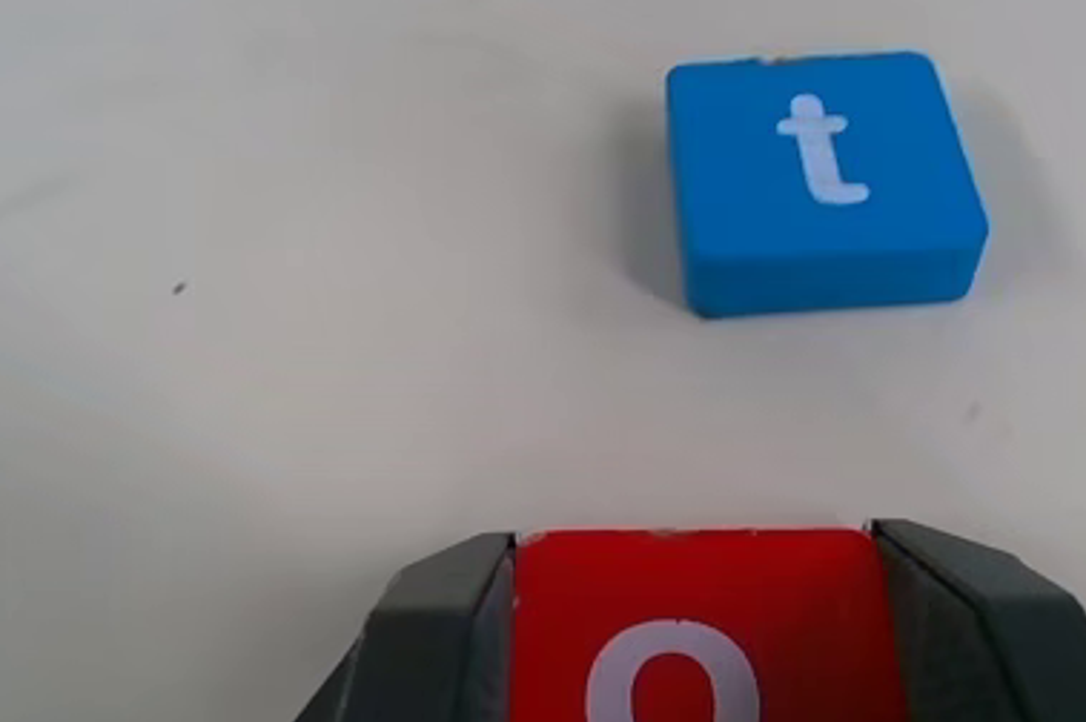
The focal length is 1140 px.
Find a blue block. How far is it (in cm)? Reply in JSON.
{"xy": [829, 193], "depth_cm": 12.1}
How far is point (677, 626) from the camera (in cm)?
9.4
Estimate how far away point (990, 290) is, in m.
0.129
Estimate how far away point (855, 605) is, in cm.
9.4
